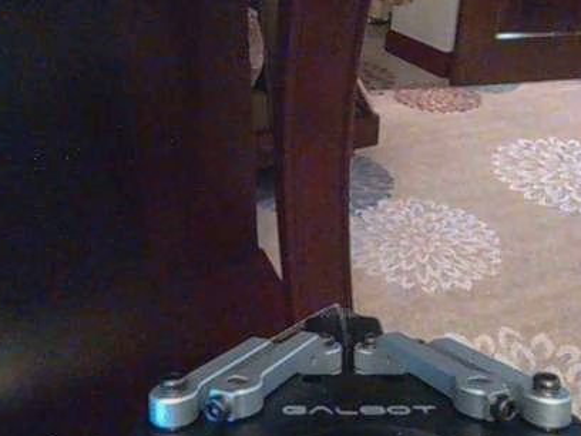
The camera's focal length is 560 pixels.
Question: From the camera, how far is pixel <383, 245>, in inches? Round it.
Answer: 45 inches

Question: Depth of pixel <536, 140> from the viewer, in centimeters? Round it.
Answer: 157 centimeters

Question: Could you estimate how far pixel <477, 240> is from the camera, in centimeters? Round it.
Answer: 116 centimeters

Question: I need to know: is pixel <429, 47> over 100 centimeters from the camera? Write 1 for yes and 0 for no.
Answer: 1

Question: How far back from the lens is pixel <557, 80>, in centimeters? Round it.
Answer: 200 centimeters

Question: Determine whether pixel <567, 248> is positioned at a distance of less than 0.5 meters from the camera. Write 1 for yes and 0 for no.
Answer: 0

